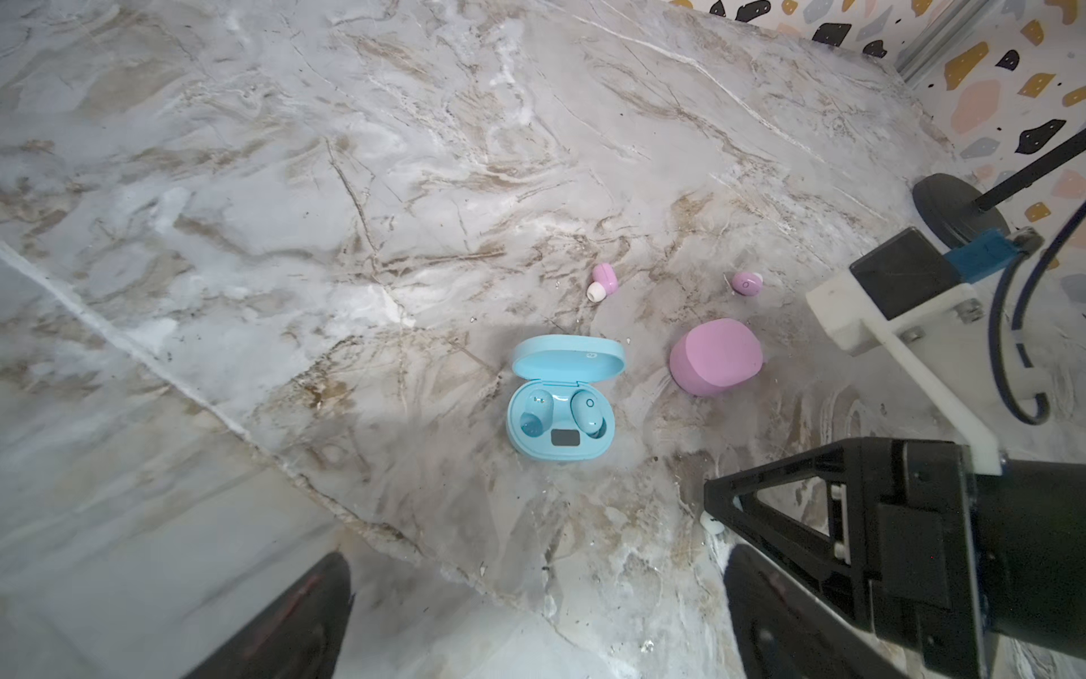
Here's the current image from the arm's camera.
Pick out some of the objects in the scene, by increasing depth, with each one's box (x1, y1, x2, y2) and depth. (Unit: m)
- light blue earbud: [571, 390, 604, 437]; 0.199 m
- light blue earbud case: [506, 334, 626, 461]; 0.201 m
- pink earbud: [593, 263, 619, 295]; 0.254 m
- pink earbud: [731, 272, 763, 296]; 0.290 m

